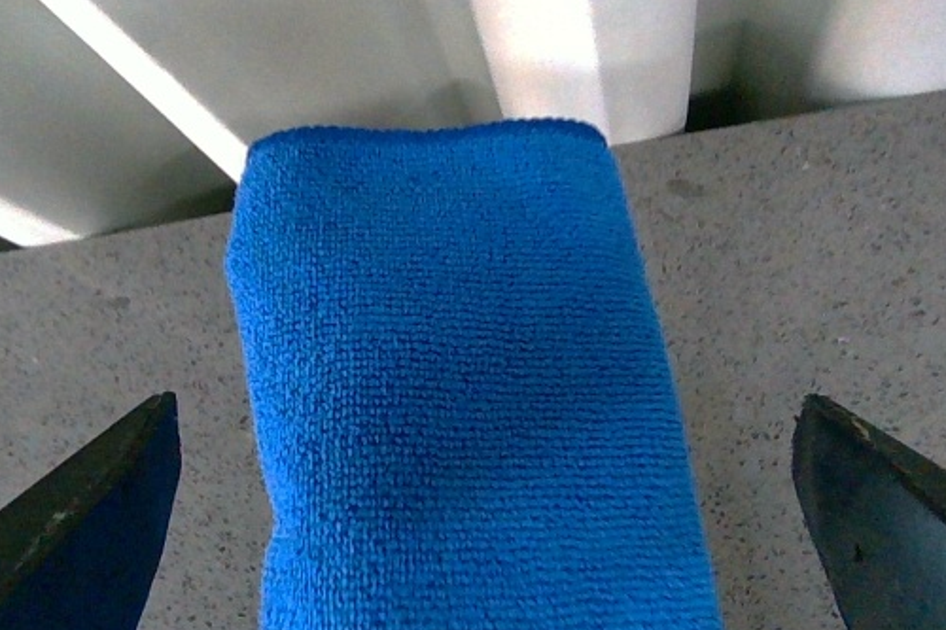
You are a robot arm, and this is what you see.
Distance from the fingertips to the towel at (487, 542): 0.062 m.
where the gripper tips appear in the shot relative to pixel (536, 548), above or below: Above.
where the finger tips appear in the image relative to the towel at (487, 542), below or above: Above.
